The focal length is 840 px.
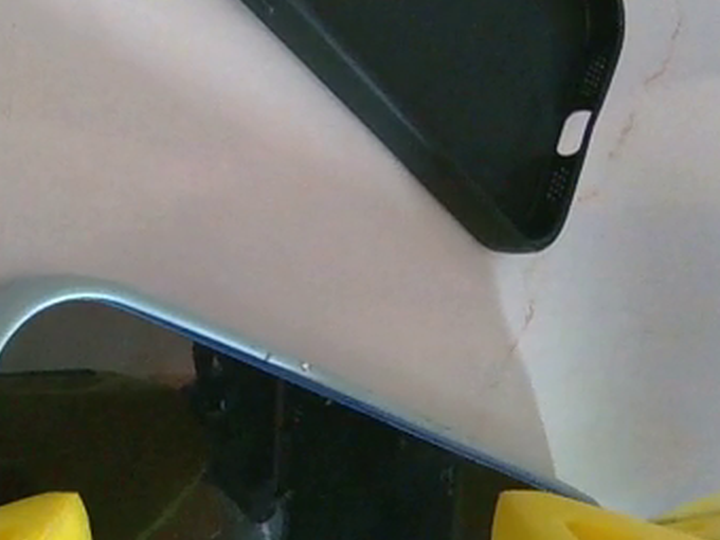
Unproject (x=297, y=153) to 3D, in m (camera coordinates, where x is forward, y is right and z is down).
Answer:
(0.135, -0.010, -0.019)

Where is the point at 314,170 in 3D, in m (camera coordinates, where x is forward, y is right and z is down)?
(0.138, -0.008, -0.017)

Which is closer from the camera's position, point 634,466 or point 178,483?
point 178,483

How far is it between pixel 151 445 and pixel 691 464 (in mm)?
177

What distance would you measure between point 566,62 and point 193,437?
0.12 m

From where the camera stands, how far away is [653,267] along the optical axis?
22.4 centimetres

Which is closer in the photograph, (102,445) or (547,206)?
(102,445)

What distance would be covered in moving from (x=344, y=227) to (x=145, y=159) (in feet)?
0.13

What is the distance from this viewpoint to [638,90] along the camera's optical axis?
21.9 cm

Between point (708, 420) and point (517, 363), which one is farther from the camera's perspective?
point (708, 420)

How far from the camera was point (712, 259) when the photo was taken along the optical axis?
0.825 feet

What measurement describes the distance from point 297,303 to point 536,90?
0.258 ft

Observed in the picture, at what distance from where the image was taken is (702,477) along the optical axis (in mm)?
245

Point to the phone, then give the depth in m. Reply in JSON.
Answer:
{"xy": [234, 460], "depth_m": 0.122}

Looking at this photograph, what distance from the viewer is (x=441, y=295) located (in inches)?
6.38

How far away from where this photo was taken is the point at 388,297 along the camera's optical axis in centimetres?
15.1

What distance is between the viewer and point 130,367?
4.27 inches

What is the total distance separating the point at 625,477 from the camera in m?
0.21
